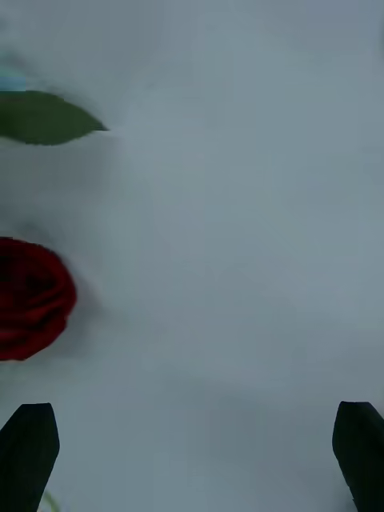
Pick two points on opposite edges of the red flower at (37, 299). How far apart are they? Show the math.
Physical size ≈ 8.5 cm
Endpoints: (37, 351), (38, 245)
Apparent size = sqrt((38 - 37)^2 + (351 - 245)^2) = 106 px
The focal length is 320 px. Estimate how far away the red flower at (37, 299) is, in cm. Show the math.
Distance from the camera = focal length * physical size / apparent size = 320 * 8.5 / 106 = 25.7 cm
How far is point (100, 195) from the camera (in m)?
0.22
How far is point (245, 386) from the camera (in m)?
0.25
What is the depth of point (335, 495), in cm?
27.1
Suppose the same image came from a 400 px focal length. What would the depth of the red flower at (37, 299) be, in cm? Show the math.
Distance from the camera = focal length * physical size / apparent size = 400 * 8.5 / 106 = 32.1 cm
